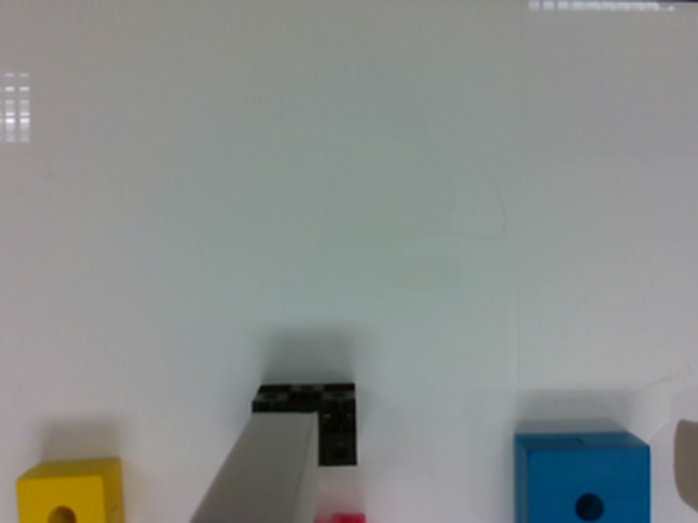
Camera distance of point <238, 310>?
The camera is 404 millimeters from point <238, 310>.
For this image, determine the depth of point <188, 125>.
It's roughly 398 millimeters from the lens.
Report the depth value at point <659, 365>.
Looks like 407 millimeters.
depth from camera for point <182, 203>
Close to 401 millimeters.
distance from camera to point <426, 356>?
Roughly 406 millimeters.
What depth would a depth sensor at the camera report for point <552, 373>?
The depth is 407 millimeters.
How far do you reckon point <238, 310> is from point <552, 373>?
Around 194 millimeters, point to point.
